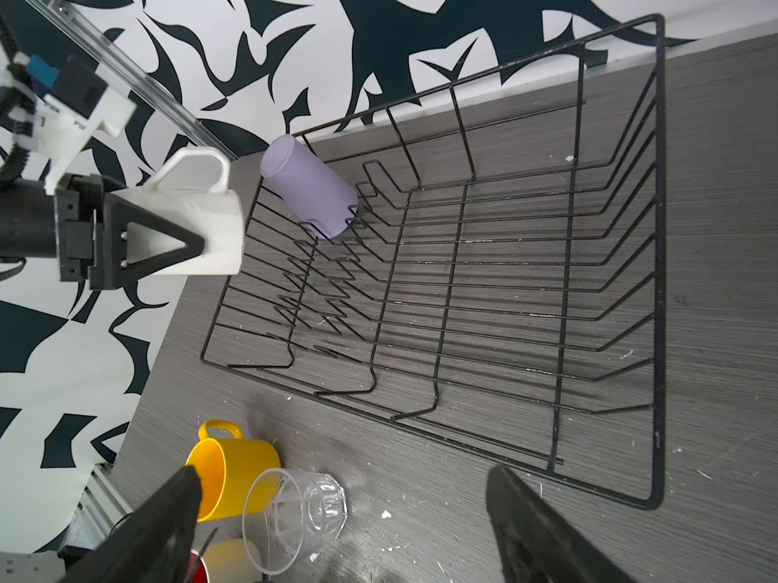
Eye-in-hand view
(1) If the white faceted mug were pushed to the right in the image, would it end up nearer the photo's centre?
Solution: yes
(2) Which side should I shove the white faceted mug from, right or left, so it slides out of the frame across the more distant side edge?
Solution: left
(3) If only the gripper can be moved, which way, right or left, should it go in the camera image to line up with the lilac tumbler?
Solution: left
